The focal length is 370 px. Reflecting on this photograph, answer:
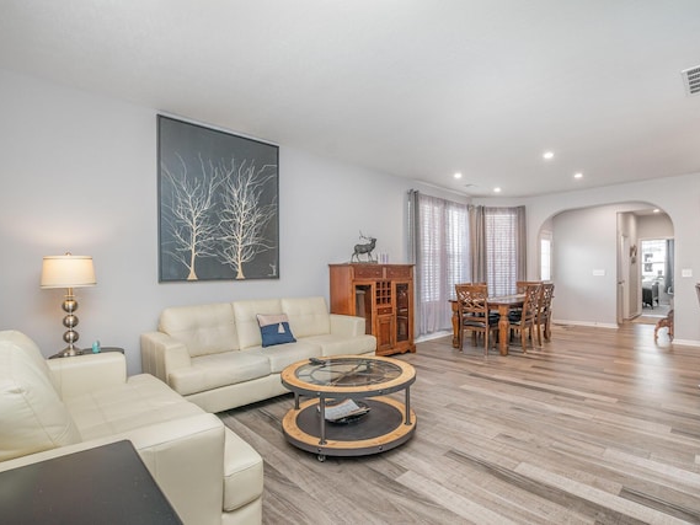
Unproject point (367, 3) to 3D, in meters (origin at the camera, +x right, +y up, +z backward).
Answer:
(0.10, 1.45, -2.09)

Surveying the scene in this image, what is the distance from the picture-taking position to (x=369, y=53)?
2569mm

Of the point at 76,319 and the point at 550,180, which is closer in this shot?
the point at 76,319

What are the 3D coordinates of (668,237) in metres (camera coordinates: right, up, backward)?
(7.71, 0.59, -8.65)

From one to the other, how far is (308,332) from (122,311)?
72.4 inches

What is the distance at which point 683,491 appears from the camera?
197cm

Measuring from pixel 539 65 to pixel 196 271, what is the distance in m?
3.52

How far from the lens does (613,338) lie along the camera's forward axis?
20.5ft

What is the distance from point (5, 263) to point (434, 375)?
13.1ft

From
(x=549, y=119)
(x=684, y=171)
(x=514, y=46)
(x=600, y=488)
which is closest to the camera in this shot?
(x=600, y=488)

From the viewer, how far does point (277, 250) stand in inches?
176

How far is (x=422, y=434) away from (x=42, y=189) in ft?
11.5

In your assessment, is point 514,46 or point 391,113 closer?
point 514,46

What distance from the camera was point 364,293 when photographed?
5004mm

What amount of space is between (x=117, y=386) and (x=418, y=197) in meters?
4.89

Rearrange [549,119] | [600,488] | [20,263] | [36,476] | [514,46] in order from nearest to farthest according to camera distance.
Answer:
1. [36,476]
2. [600,488]
3. [514,46]
4. [20,263]
5. [549,119]

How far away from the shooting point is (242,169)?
418 centimetres

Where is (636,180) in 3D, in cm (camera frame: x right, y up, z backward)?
(488, 140, -611)

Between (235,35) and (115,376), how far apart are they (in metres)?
2.46

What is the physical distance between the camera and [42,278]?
9.25ft

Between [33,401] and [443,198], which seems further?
[443,198]

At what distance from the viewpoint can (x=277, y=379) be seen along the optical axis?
3423 millimetres

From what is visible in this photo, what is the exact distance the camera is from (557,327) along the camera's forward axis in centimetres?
751
